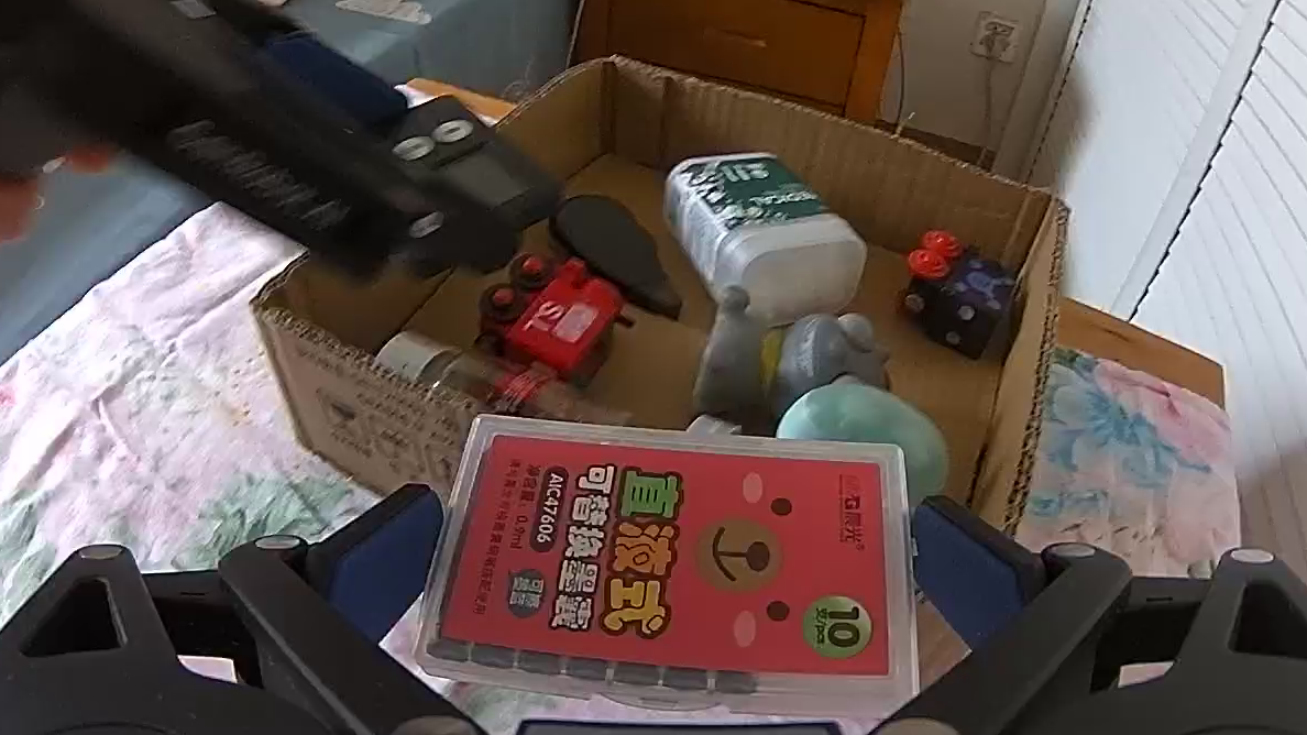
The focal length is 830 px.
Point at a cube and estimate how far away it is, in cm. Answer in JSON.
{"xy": [960, 300], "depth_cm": 34.3}
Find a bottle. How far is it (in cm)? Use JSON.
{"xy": [762, 223], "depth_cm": 34.2}
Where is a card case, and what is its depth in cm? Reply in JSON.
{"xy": [680, 565], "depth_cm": 13.4}
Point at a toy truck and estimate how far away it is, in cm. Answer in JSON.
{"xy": [559, 317], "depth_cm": 30.6}
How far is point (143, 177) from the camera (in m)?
0.576
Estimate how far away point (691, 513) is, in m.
0.141
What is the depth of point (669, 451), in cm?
14.9
